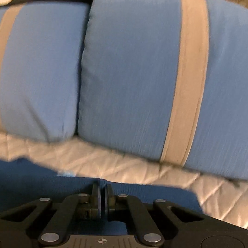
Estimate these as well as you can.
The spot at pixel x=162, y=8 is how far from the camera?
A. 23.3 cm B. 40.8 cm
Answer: A
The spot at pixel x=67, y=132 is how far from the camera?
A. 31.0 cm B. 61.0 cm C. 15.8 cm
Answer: A
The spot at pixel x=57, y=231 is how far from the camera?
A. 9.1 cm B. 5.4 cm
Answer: B
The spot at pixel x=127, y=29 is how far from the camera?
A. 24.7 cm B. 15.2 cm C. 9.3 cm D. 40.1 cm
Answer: A
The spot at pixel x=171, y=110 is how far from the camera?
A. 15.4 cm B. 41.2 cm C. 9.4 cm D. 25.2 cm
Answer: D
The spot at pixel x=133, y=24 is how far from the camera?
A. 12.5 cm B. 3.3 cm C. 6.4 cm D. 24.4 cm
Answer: D
